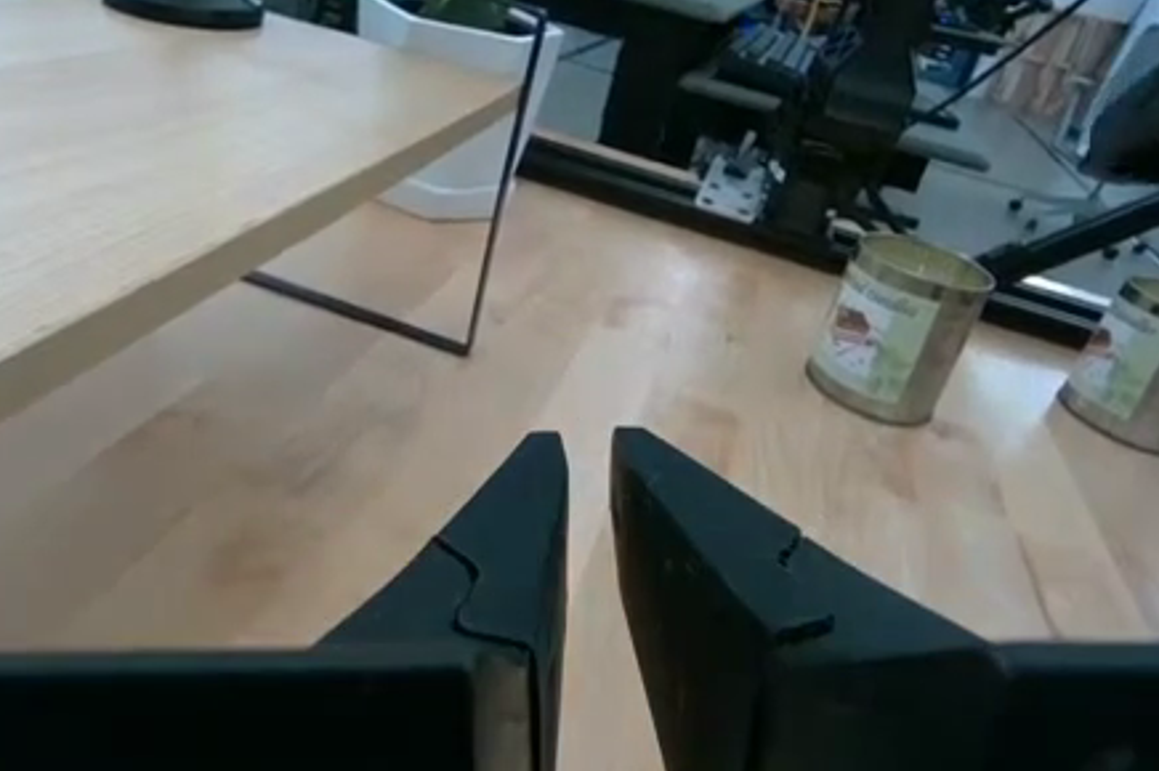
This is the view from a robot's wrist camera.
- Which is it in the photo: is the white pot at pixel column 450, row 192 to the left or to the right of the printed label at pixel column 881, row 317?
- left
- In this photo, would you say the printed label at pixel column 881, row 317 is down or up from the white pot at pixel column 450, row 192?
- down
- is the printed label at pixel column 881, row 317 more than 22 millimeters across
Answer yes or no.
- yes
